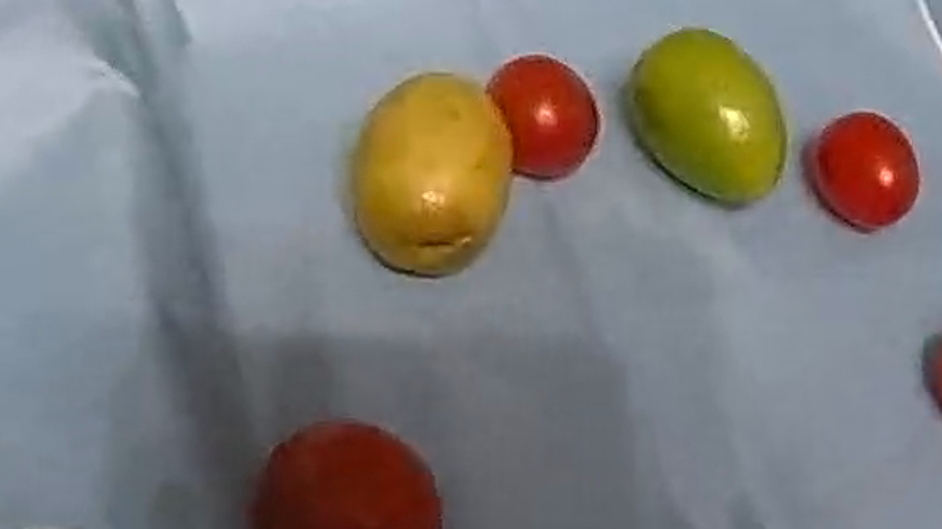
Would a person carrying the small yellow fruit at pixel <428, 171> over to the dark red tomato at pixel <861, 163> have to move it toward the right or the left side of the photo? Answer in JSON. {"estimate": "right"}
In terms of width, is the small yellow fruit at pixel <428, 171> smaller than 0.02 m? Answer in JSON. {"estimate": false}
